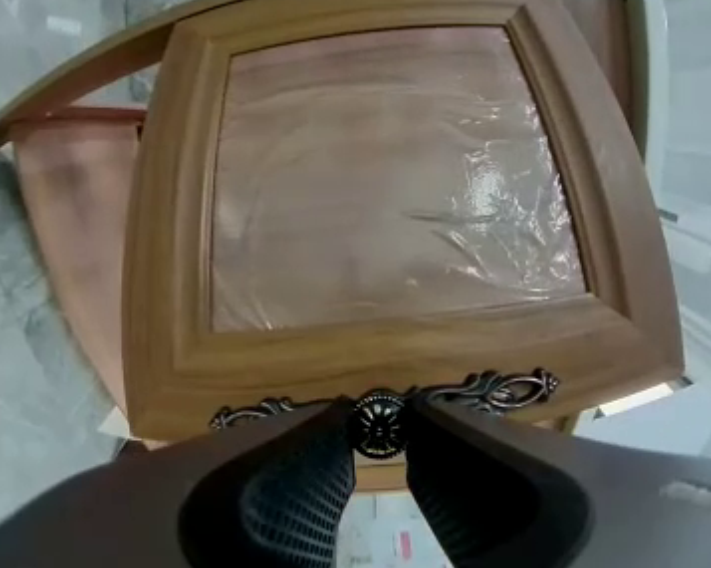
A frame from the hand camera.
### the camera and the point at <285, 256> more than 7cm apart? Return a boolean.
True

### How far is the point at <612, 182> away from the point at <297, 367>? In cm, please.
19.0

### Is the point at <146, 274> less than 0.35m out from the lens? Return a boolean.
True

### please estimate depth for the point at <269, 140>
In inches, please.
6.1

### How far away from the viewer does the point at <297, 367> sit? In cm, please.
13.9

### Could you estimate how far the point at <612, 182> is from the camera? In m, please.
0.124

